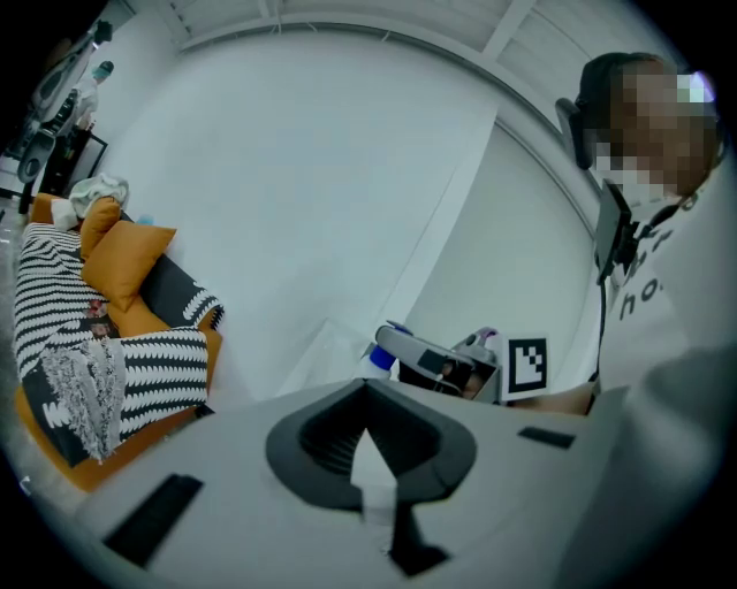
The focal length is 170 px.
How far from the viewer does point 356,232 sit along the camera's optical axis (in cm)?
57.6

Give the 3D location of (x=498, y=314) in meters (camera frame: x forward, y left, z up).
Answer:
(0.933, -0.826, -0.131)

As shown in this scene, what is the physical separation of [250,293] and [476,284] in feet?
3.749

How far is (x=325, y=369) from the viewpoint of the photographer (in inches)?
20.65

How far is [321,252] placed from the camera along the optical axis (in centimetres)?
57.0

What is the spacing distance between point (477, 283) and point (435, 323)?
354 millimetres

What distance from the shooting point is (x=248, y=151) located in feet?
1.694

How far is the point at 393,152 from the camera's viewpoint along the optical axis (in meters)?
0.572

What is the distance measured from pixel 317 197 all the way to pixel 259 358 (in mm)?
615

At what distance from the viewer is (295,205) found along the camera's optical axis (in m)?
0.555

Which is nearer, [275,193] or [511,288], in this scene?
[275,193]

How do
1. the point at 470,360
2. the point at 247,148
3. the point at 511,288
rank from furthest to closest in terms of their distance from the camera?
the point at 511,288 → the point at 247,148 → the point at 470,360

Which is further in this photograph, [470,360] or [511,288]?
[511,288]

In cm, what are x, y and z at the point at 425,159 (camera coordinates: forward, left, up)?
(58.4, -24.2, 54.9)

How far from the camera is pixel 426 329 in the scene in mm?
975

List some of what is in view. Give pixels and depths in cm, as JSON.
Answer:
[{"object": "bottle", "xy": [378, 358], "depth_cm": 19.7}]

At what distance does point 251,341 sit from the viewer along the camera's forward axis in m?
0.551

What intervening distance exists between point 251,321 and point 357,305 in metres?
0.386
